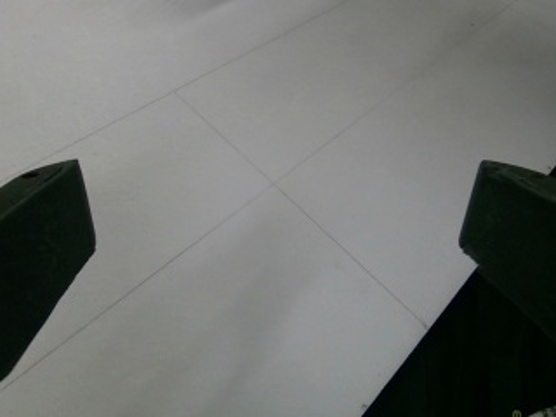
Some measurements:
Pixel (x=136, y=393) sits 5.9 in from the camera.
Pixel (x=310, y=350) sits 6.8 in from the camera.
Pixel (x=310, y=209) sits 8.3 in from the camera.
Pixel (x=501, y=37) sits 12.9 in from the camera.
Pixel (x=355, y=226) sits 8.3 in from the camera.
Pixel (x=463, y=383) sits 7.3 in from the camera.
